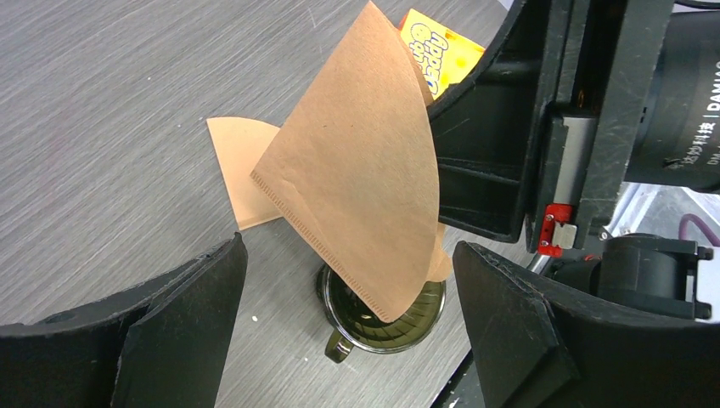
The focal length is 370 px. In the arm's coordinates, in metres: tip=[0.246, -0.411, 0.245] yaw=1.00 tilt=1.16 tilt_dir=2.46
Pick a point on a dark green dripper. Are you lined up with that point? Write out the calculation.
Dark green dripper: at (406, 330)
Spot straight below the gripper: (328, 264)
Gap right in the image ≈ 0.086 m
Gap up in the image ≈ -0.041 m
Image right, in the arm's axes = (cos(yaw), sin(yaw)) = (cos(1.00), sin(1.00)) = (0.540, 0.841)
Image up, in the arm's axes = (-sin(yaw), cos(yaw)) = (-0.841, 0.540)
Move = gap right × image right + gap up × image up = 0.086 × (0.540, 0.841) + (-0.041) × (-0.841, 0.540) = (0.081, 0.050) m
Target = tip + move = (0.246, -0.411) + (0.081, 0.050) = (0.327, -0.361) m
Distance to move = √(0.081² + 0.050²) = 0.095 m
Lined up (within 0.02 m)? 0.095 ≥ 0.02, so no
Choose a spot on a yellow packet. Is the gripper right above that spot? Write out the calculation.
Yellow packet: at (436, 55)
Spot straight below the gripper: (328, 264)
Gap right in the image ≈ 0.139 m
Gap up in the image ≈ 0.251 m
Image right, in the arm's axes = (cos(yaw), sin(yaw)) = (cos(1.00), sin(1.00)) = (0.540, 0.841)
Image up, in the arm's axes = (-sin(yaw), cos(yaw)) = (-0.841, 0.540)
Move = gap right × image right + gap up × image up = 0.139 × (0.540, 0.841) + 0.251 × (-0.841, 0.540) = (-0.136, 0.252) m
Target = tip + move = (0.246, -0.411) + (-0.136, 0.252) = (0.110, -0.159) m
Distance to move = √((-0.136)² + 0.252²) = 0.286 m
Lined up (within 0.02 m)? 0.286 ≥ 0.02, so no
